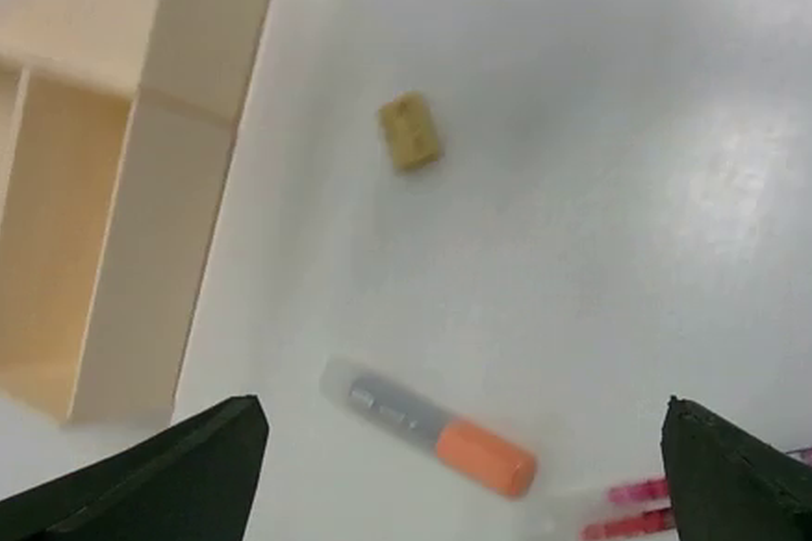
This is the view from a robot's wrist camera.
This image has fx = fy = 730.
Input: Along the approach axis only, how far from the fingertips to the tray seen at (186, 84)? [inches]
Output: 9.3
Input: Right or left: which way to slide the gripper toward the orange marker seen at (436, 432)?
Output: left
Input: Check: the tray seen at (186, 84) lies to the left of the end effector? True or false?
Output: true
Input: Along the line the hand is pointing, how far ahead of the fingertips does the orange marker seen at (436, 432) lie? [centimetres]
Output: 10.8
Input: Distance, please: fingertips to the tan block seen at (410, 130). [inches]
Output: 9.2
